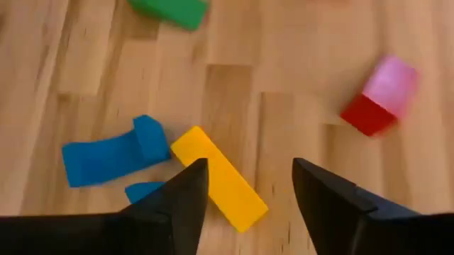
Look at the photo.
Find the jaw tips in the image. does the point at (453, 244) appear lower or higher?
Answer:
lower
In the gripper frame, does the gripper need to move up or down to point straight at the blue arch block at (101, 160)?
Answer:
down
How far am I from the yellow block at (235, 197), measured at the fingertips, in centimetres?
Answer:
approx. 5.0 cm
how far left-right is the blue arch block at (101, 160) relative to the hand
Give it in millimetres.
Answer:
left 102 mm
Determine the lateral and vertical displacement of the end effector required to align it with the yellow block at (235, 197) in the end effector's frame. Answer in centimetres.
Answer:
left 0.8 cm and down 4.0 cm
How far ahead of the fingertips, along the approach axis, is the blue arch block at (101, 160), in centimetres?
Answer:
approx. 4.7 cm
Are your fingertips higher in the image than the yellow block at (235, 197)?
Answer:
yes
